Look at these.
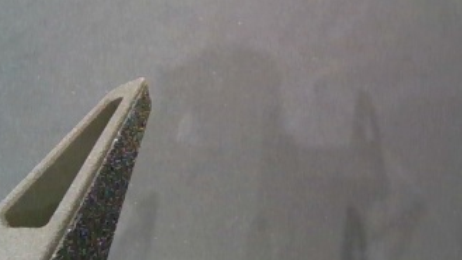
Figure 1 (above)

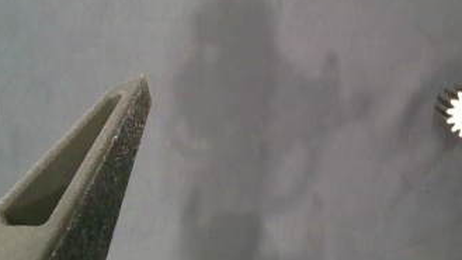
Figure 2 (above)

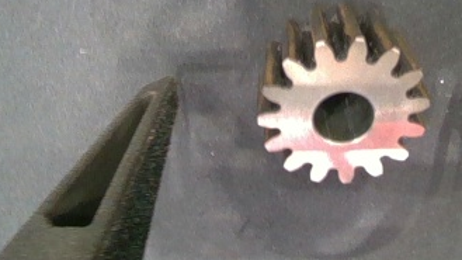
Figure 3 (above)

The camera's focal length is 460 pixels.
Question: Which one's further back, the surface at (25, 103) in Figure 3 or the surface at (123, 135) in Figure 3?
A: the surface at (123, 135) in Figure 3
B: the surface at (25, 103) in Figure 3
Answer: B

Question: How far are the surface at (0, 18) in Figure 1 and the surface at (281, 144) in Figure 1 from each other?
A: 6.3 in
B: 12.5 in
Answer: A

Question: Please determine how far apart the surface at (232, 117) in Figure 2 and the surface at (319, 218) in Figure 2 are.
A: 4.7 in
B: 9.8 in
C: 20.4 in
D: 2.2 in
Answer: A

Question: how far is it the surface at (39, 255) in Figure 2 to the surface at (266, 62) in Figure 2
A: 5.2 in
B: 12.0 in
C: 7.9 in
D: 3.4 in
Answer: B

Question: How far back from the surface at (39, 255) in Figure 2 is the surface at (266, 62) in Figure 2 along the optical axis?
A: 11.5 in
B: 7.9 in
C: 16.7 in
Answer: A

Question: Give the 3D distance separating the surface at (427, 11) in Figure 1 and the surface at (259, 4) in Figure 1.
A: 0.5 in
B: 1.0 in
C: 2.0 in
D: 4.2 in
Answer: D

